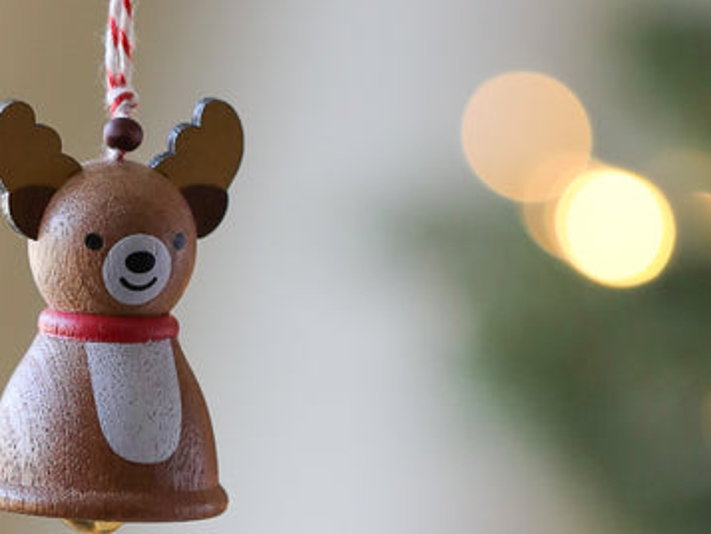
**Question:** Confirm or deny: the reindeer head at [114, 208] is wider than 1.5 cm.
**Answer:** Yes.

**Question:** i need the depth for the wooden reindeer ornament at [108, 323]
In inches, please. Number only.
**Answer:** 16.4

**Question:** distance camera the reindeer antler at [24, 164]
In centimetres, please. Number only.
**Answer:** 41.2

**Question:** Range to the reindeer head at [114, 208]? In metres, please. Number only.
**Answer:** 0.409

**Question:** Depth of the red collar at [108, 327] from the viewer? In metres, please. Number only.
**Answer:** 0.416

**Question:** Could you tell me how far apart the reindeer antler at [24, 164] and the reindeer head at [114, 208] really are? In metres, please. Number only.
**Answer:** 0.014

